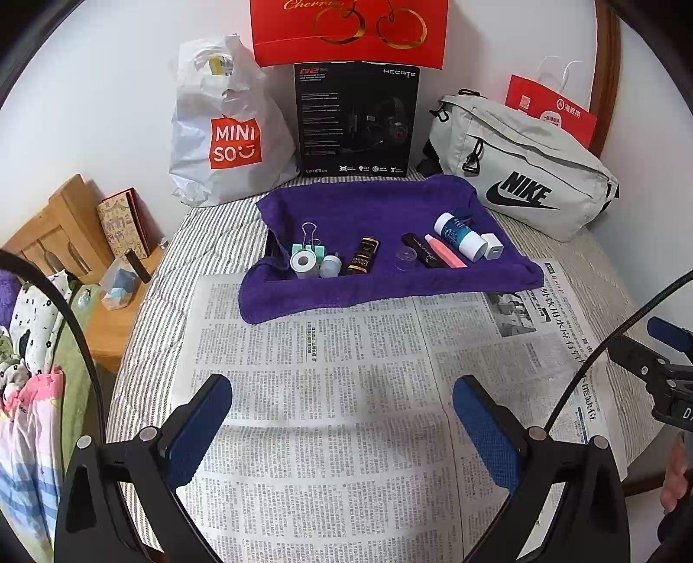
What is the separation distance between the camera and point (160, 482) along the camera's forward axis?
45 millimetres

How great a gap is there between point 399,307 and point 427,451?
159 mm

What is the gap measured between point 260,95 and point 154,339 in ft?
1.19

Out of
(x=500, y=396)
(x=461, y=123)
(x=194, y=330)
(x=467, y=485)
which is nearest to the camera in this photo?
(x=467, y=485)

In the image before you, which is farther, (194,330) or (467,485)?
(194,330)

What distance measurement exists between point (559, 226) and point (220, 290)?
57.6 centimetres

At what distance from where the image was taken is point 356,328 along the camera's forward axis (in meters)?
0.28

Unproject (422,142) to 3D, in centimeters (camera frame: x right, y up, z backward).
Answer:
(17.8, 35.2, -49.6)

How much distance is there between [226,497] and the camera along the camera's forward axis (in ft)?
0.55

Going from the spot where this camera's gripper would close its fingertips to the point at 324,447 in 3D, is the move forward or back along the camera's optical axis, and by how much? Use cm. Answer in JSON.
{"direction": "forward", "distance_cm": 6.8}

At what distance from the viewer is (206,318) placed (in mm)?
284

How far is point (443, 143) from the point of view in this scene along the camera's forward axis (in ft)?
1.40

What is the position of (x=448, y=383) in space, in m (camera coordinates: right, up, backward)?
(0.104, -0.080, -0.237)

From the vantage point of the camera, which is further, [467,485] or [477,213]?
[477,213]

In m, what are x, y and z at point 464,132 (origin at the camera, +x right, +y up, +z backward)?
(0.210, 0.289, -0.354)

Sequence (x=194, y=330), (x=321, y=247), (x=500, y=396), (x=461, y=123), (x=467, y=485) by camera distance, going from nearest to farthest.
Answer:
(x=467, y=485)
(x=500, y=396)
(x=194, y=330)
(x=321, y=247)
(x=461, y=123)

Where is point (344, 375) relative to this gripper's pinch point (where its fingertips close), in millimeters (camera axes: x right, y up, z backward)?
(2, -36, -116)

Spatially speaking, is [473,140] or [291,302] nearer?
[291,302]

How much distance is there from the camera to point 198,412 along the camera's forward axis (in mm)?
78

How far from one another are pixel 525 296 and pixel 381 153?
35.4cm

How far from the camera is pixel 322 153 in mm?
439

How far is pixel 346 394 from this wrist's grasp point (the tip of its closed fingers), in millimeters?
115

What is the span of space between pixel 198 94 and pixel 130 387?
0.39 metres

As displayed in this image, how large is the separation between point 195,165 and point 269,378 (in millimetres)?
371

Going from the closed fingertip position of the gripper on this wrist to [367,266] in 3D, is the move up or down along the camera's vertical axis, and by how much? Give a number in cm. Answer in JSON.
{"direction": "up", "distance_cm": 7.6}

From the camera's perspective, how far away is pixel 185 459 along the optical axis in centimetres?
6.3

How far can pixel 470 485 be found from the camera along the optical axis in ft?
0.56
